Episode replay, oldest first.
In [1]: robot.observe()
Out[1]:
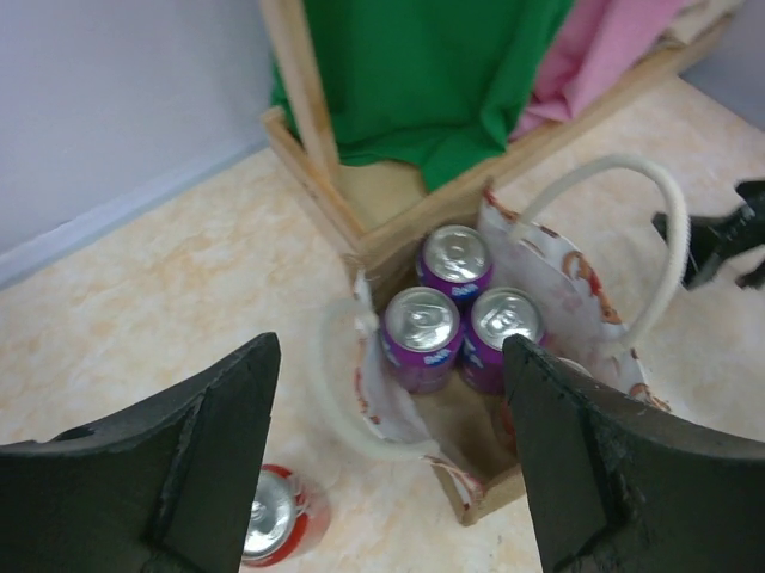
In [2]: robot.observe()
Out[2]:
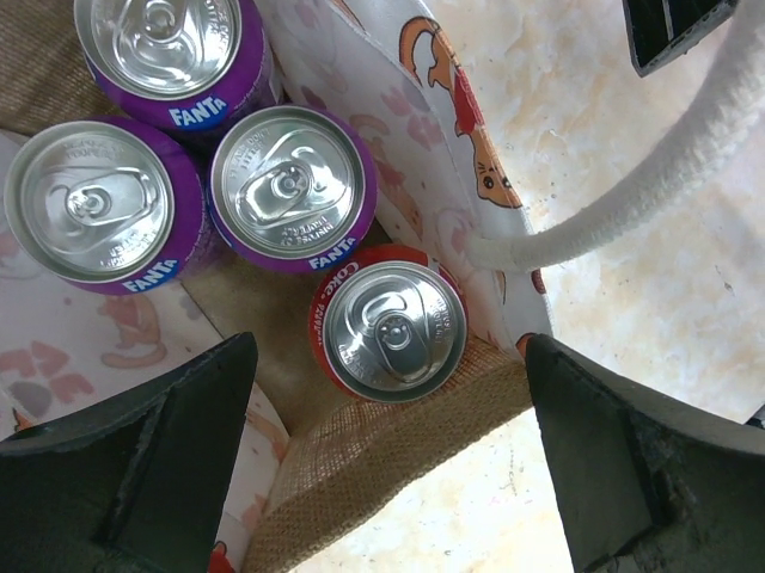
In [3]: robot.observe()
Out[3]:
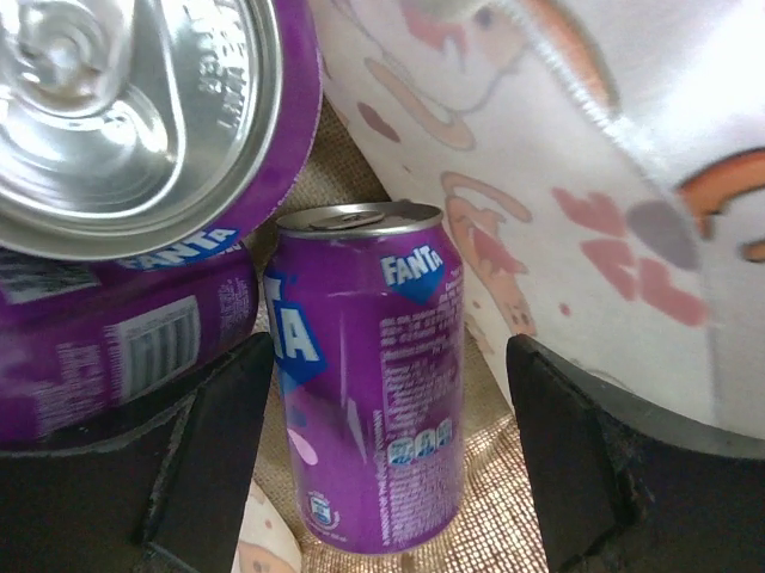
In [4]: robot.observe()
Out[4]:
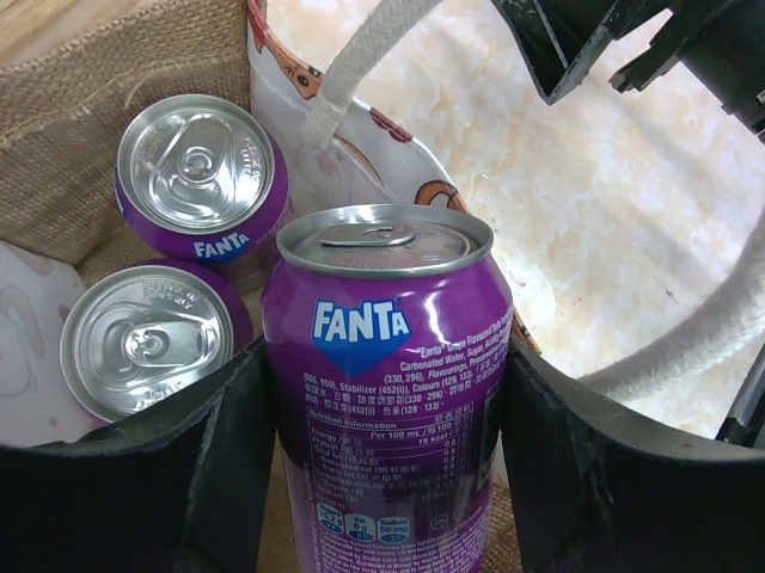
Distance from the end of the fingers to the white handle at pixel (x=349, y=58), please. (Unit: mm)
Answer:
approximately 86 mm
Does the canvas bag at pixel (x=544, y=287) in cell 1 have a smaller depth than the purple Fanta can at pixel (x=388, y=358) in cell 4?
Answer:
nope
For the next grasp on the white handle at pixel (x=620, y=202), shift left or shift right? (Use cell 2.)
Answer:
right
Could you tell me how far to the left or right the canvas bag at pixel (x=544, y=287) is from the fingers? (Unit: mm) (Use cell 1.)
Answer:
right 124 mm
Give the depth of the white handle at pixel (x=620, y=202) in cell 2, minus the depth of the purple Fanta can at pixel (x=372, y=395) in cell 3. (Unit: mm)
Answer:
-39 mm
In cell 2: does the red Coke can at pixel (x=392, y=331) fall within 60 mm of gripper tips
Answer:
yep
